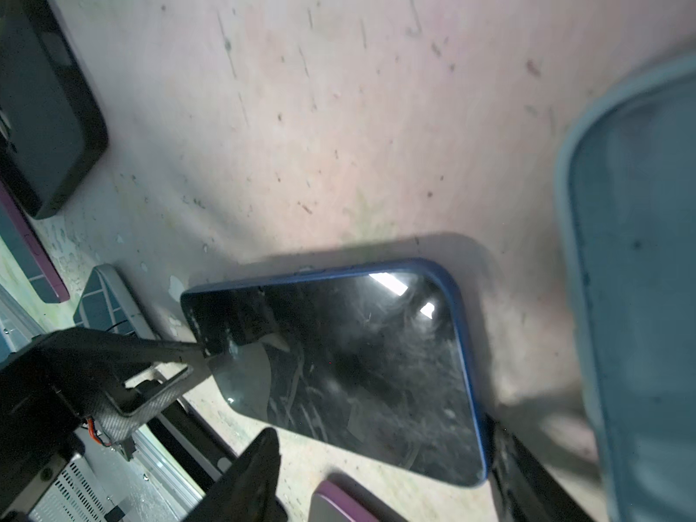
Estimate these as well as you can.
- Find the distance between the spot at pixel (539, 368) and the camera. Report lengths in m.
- 0.074 m
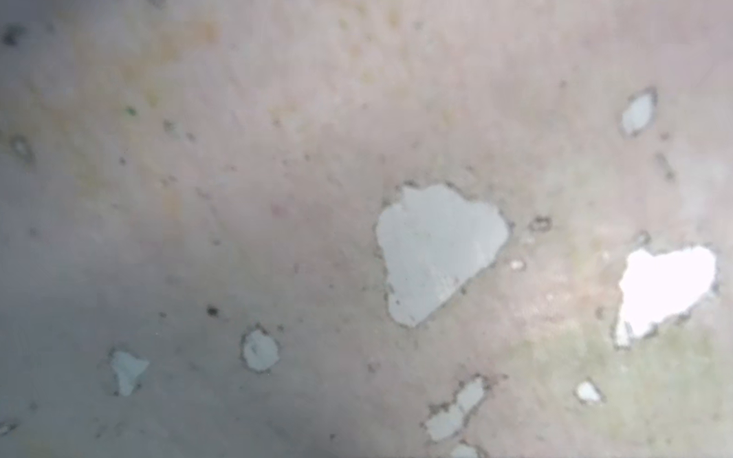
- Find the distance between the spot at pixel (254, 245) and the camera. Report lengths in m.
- 0.069 m
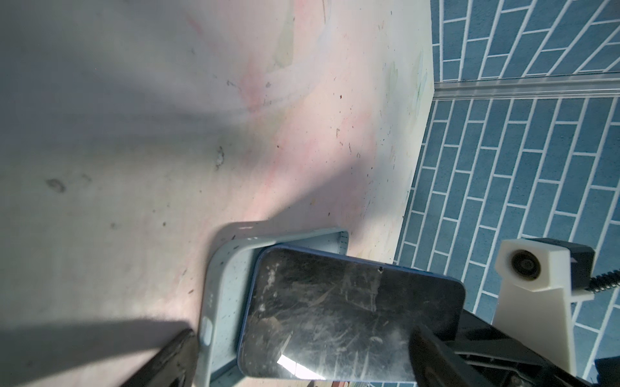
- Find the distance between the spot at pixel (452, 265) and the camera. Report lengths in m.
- 0.598 m
